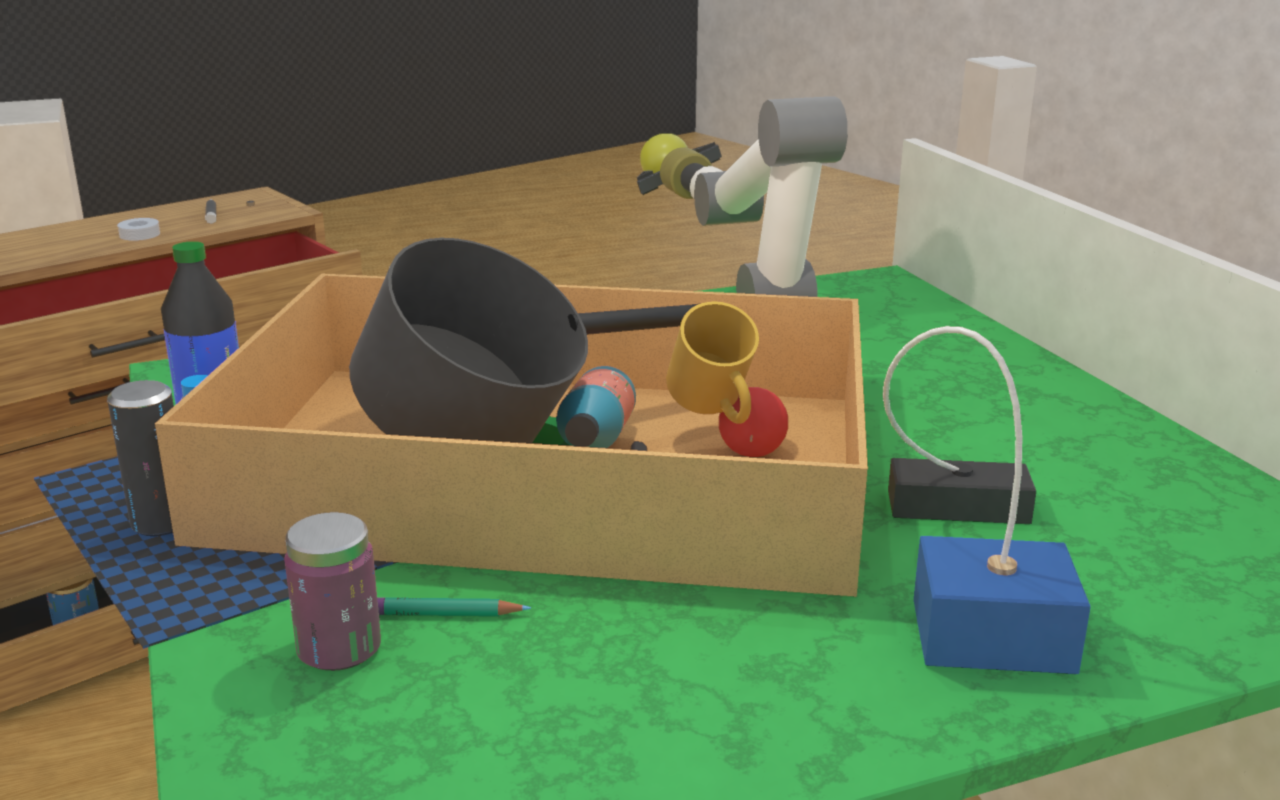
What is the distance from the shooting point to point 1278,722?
132.7 cm

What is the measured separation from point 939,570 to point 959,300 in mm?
818

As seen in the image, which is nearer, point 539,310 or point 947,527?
point 947,527

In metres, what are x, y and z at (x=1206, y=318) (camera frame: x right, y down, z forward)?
(0.585, -0.084, 1.338)

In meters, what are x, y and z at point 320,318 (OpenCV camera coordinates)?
(-0.358, -0.091, 1.454)

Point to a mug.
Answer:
(716, 343)

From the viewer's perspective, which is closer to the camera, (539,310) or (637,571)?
(637,571)

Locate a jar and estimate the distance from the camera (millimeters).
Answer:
(332, 591), 956 millimeters

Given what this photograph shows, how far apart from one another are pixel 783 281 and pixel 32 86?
3363 mm

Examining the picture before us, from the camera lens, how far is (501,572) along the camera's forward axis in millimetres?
1120

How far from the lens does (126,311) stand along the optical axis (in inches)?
74.33

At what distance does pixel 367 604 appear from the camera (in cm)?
98.0

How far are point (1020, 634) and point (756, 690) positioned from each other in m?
0.204

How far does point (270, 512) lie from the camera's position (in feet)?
3.695

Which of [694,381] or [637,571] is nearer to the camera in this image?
[637,571]

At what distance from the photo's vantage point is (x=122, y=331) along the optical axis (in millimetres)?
1894

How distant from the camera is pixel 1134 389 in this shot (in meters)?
1.455

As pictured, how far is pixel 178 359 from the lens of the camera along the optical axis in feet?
4.250

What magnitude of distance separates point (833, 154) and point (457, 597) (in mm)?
621
